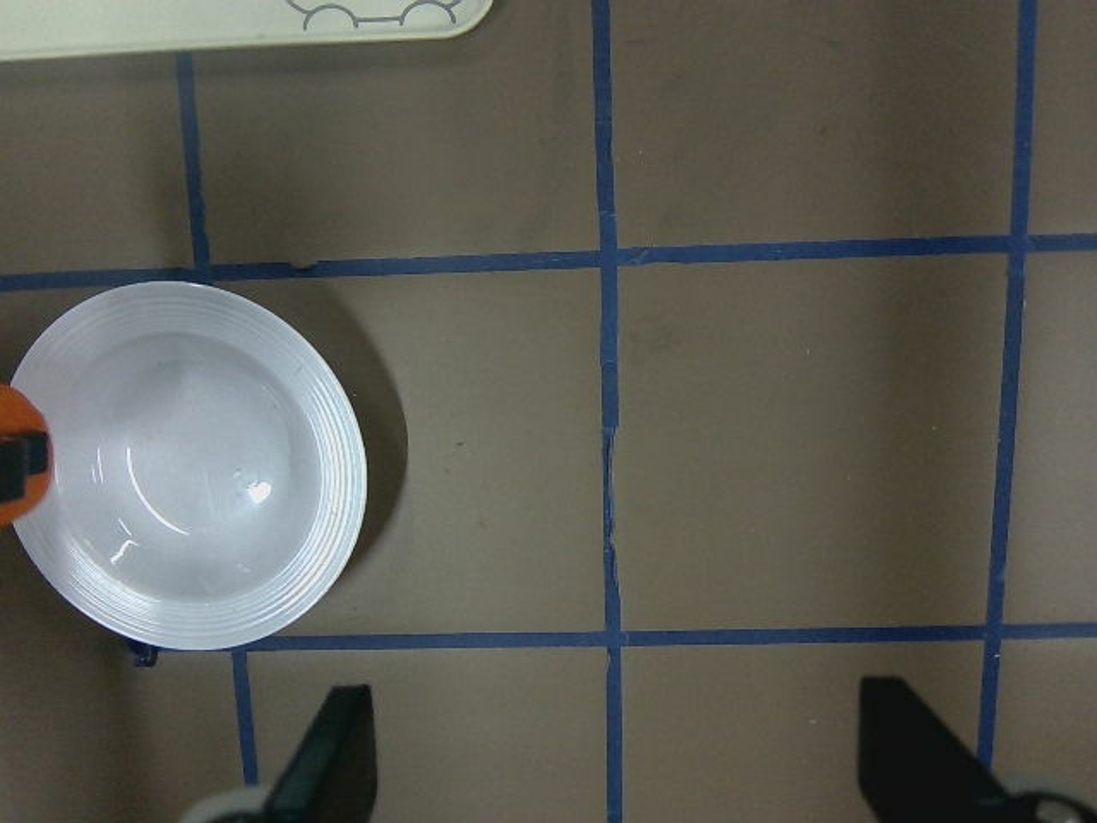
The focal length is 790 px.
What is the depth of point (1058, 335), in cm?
46.8
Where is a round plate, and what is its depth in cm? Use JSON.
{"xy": [196, 522], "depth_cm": 49.8}
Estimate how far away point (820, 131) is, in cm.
45.5
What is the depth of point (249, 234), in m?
0.476
